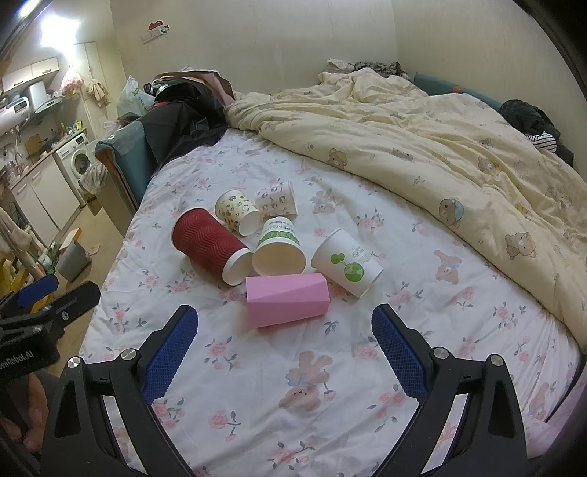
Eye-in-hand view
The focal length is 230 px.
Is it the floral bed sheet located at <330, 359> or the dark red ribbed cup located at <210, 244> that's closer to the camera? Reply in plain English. In the depth comparison of the floral bed sheet located at <330, 359> and the dark red ribbed cup located at <210, 244>, the closer one is the floral bed sheet.
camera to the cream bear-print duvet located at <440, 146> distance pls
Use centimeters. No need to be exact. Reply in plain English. The cream bear-print duvet located at <440, 146> sits 44 centimeters from the camera.
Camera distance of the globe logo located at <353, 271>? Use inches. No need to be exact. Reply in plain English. Relative to the camera, the globe logo located at <353, 271> sits at a depth of 11 inches.
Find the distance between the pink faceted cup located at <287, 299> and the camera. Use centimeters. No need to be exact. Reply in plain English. The depth of the pink faceted cup located at <287, 299> is 25 centimeters.
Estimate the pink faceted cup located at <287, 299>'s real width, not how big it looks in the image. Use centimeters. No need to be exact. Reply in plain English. A grasp on the pink faceted cup located at <287, 299> requires a jaw opening of about 6 centimeters.
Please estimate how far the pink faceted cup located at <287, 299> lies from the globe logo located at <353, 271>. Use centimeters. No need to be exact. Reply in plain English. The 3D distance between the pink faceted cup located at <287, 299> and the globe logo located at <353, 271> comes to 9 centimeters.
